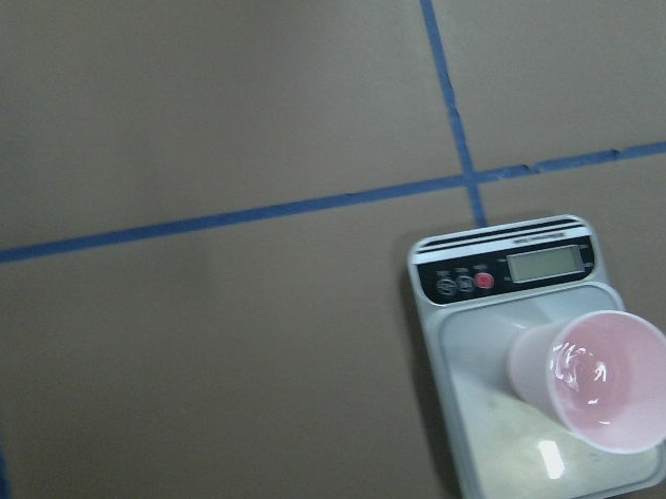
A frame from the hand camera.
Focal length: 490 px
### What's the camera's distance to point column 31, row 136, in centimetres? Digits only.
38.8

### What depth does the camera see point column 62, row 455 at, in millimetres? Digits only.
362

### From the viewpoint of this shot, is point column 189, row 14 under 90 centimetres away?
yep

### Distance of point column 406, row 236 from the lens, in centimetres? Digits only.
39.1

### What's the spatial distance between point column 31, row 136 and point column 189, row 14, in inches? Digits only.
6.3

